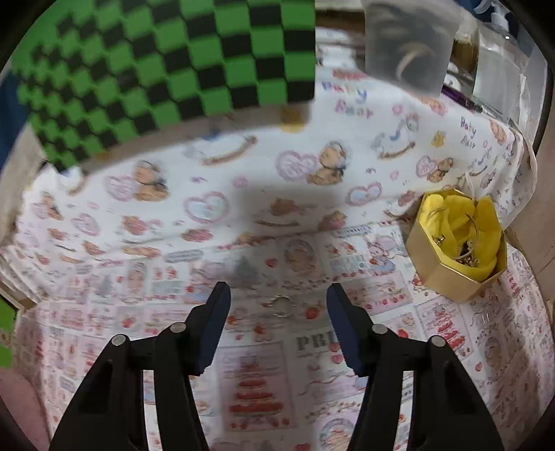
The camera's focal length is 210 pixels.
What depth does the camera see pixel <426, 85> at? Reply in plain English.
Answer:
Estimated at 11.3 cm.
Find the distance between pixel <278, 321> and the camera. Reply in plain English.
Answer:
About 16.3 cm.
What distance separates pixel <179, 236> from the camera? Reply in plain English.
Answer:
Its depth is about 18.7 cm.
Need to know the nearer one: pixel <199, 356> or pixel <394, 104>. Reply in plain English.
Answer:
The nearer one is pixel <199, 356>.
